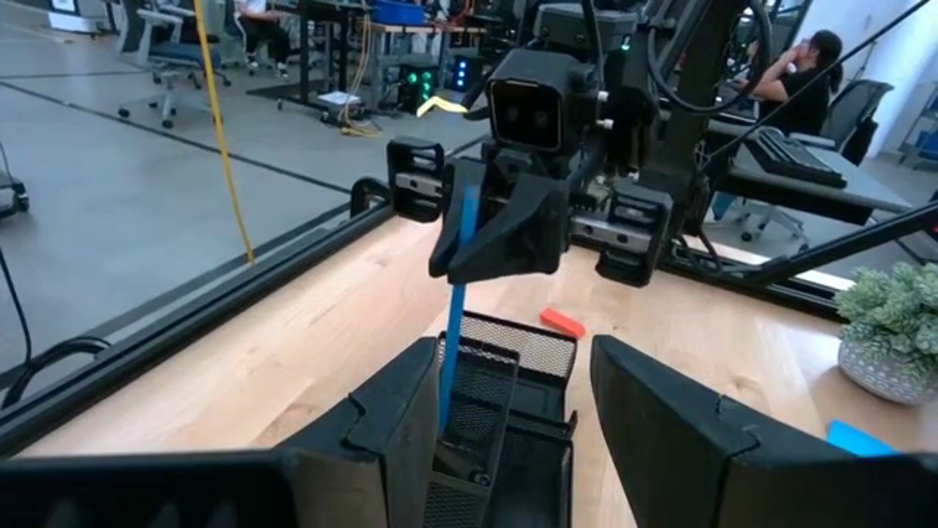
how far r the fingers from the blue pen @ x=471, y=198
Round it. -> 0.15 meters
